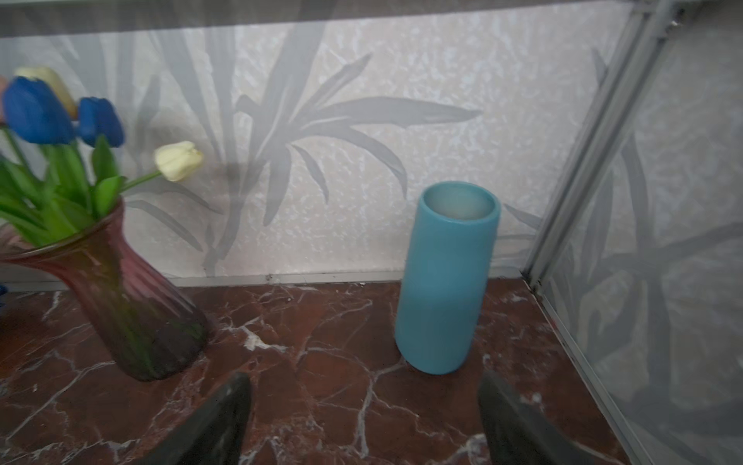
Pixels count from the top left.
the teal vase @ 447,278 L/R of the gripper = right
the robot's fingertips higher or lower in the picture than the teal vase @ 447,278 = lower
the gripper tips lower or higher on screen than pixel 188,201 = lower
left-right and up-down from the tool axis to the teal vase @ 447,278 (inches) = right: 3.3 / down: 2.3
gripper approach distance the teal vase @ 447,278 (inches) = 5.5
